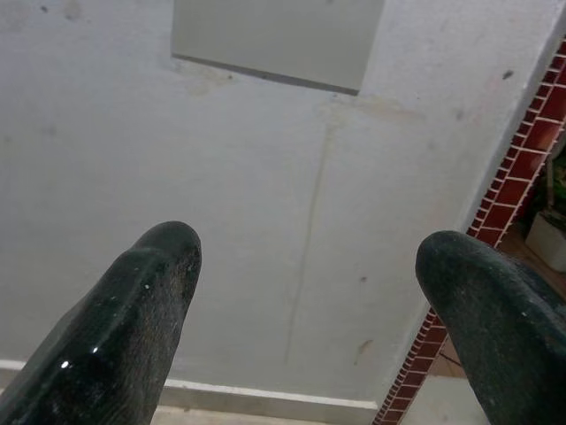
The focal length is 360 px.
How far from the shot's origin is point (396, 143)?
63.1cm

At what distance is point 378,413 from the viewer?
96.0 cm

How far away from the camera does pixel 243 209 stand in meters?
0.688

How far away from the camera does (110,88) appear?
1.908 feet

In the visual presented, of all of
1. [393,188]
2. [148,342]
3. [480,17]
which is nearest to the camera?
[148,342]

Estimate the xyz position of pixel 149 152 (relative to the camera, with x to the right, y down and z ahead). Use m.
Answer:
(-0.241, -0.108, 0.632)

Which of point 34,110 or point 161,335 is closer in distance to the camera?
point 161,335

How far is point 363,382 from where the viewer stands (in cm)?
92.8

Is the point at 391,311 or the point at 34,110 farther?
the point at 391,311

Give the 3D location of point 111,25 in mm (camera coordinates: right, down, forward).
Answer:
(-265, -287, 540)

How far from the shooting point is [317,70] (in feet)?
1.871

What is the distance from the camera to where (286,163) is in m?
0.645

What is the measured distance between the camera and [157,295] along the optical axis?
7.1 centimetres

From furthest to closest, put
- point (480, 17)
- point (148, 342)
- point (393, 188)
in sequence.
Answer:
point (393, 188) > point (480, 17) > point (148, 342)

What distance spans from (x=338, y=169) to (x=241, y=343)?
483mm

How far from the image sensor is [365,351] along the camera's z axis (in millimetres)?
877

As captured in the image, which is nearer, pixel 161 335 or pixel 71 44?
pixel 161 335

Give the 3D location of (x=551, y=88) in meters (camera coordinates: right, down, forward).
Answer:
(0.420, -0.200, 0.566)

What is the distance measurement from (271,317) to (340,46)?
574 millimetres

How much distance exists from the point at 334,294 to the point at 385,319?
0.143 metres

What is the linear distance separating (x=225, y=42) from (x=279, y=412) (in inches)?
34.88

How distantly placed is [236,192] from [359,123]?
0.829ft

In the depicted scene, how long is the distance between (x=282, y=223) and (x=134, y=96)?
343mm
